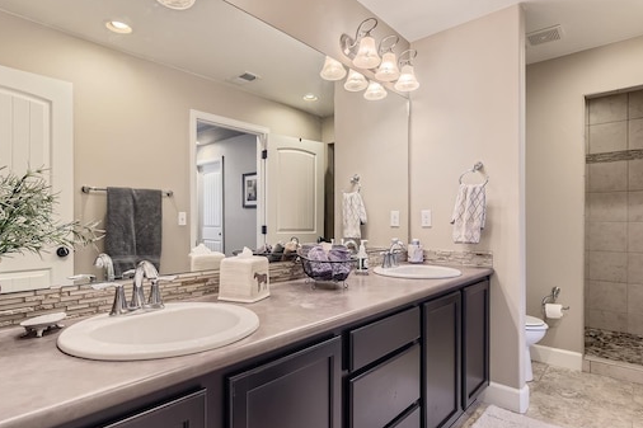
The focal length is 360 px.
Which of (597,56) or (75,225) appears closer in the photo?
(75,225)

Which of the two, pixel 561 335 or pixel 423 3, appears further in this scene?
pixel 561 335

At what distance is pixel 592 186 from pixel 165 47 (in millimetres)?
3865

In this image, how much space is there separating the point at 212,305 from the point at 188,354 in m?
0.40

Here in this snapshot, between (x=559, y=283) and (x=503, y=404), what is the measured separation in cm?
117

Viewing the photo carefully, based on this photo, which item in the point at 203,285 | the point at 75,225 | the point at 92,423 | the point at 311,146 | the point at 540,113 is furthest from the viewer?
the point at 540,113

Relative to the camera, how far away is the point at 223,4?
5.11 feet

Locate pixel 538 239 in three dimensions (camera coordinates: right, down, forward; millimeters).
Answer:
(1782, 211, 2972)

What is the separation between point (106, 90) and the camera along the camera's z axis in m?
1.24

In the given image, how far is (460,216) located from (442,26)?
4.30 feet

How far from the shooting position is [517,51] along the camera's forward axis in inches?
87.3

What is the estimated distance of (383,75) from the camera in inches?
90.5

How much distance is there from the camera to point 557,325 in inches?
112

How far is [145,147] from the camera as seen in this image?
1.33m

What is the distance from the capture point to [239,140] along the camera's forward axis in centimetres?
165

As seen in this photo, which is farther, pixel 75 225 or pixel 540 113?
pixel 540 113

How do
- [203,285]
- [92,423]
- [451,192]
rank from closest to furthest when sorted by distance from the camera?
[92,423], [203,285], [451,192]

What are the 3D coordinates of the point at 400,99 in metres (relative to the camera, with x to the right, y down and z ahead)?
(0.57, -0.82, 2.63)

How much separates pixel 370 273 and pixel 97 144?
146 cm

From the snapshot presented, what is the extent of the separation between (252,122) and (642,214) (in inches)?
142

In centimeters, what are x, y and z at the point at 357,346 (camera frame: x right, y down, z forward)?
(12, 45, 124)

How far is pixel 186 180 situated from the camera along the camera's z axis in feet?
4.75

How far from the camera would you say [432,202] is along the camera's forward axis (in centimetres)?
252
